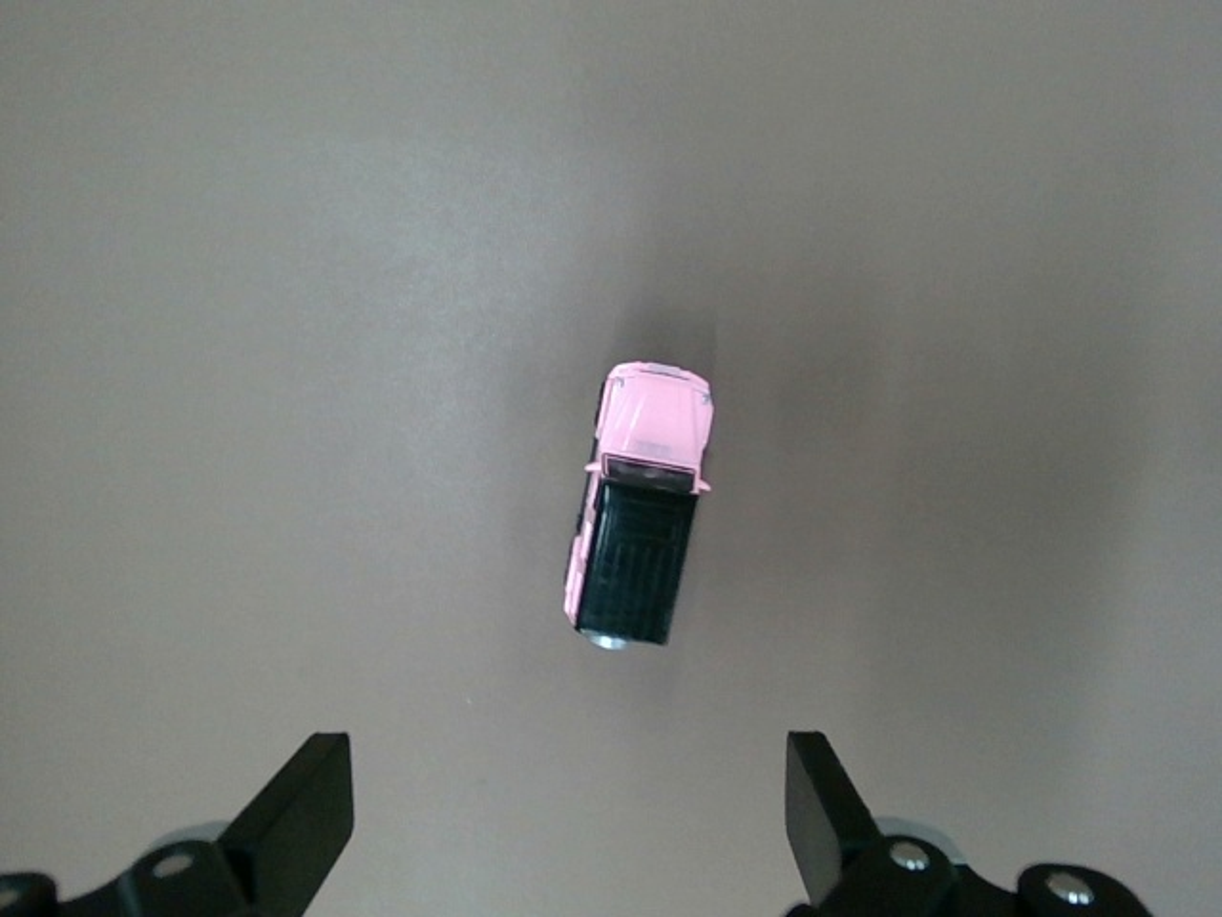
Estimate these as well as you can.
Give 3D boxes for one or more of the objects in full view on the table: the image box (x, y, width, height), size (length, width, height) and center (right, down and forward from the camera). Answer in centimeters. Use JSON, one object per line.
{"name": "pink toy car", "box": [565, 363, 149, 287], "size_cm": [12.4, 5.0, 4.8], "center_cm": [1.1, 1.9, 34.1]}

